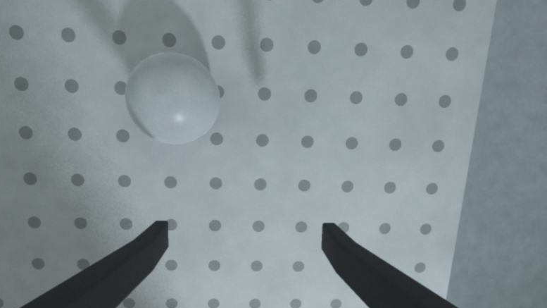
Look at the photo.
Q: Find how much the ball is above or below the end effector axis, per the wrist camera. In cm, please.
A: up 6.5 centimeters
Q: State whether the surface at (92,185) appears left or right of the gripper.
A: left
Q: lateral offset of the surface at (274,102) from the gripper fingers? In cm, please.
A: right 2.2 centimeters
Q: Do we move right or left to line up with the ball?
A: left
